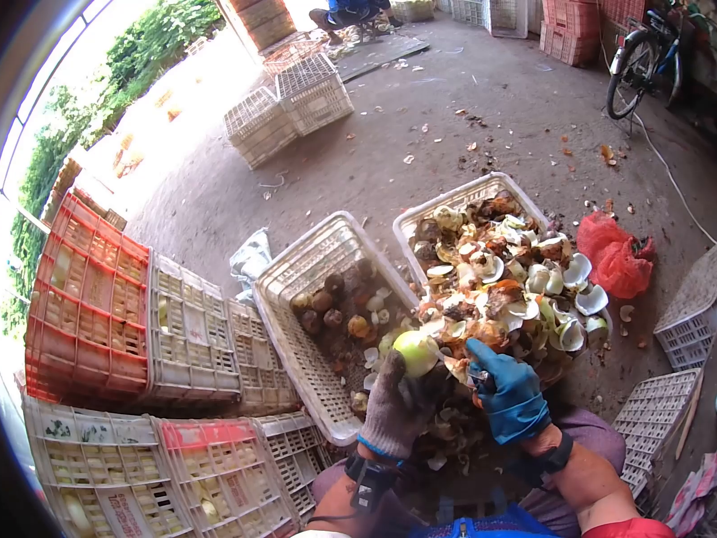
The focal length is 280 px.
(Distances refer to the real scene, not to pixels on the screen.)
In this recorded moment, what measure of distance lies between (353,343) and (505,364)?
0.612 meters

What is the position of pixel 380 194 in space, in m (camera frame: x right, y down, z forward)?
(0.084, -0.299, 1.086)

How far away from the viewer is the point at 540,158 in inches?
36.94

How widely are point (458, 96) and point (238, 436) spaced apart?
5.772 feet

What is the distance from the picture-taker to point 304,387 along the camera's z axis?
60.5 cm

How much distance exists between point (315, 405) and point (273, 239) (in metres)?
0.771

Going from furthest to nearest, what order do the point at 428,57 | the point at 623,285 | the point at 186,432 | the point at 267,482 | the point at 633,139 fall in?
the point at 428,57, the point at 633,139, the point at 623,285, the point at 267,482, the point at 186,432

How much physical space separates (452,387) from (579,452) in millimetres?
502

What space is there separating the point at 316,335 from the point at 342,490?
63.2cm

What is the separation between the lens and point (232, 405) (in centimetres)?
64.0

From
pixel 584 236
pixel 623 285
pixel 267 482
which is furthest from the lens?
pixel 584 236

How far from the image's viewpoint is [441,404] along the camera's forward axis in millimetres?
670

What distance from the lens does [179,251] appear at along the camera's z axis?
1400mm

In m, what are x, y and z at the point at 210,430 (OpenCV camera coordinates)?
(-0.331, 0.332, 0.451)

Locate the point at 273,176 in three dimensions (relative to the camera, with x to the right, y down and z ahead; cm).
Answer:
(-45.7, -48.4, 135.0)

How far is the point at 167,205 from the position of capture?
1756mm

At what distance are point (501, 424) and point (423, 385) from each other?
11.9 centimetres

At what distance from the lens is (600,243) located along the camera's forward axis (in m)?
0.680

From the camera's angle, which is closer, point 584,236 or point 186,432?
point 186,432

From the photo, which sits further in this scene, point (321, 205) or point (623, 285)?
point (321, 205)

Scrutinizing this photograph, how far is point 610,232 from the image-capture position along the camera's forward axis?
2.216 feet

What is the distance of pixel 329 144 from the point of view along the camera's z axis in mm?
1316

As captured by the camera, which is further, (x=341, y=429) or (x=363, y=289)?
(x=363, y=289)
